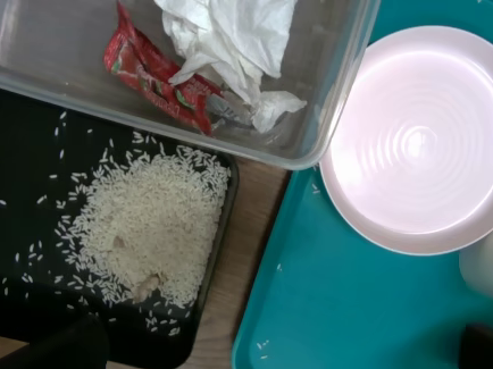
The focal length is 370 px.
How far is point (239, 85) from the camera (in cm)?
25.5
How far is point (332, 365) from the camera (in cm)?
34.2
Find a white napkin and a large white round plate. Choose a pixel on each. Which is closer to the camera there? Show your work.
White napkin: pixel (230, 33), depth ≈ 24.9 cm
Large white round plate: pixel (428, 159), depth ≈ 32.1 cm
Depths: 24.9 < 32.1
Closer to the camera: white napkin
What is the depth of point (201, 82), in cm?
24.9
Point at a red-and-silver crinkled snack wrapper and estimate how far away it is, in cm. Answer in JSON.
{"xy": [136, 61], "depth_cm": 24.8}
